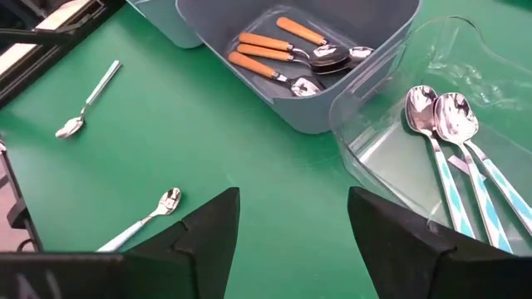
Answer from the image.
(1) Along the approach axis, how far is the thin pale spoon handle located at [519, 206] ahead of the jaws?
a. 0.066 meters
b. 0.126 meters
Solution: b. 0.126 meters
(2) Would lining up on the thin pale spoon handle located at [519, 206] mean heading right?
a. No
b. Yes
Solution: b. Yes
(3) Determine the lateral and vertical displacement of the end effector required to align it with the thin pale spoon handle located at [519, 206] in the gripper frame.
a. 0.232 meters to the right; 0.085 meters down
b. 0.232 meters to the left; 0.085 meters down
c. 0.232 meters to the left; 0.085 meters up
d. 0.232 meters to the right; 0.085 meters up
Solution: a. 0.232 meters to the right; 0.085 meters down
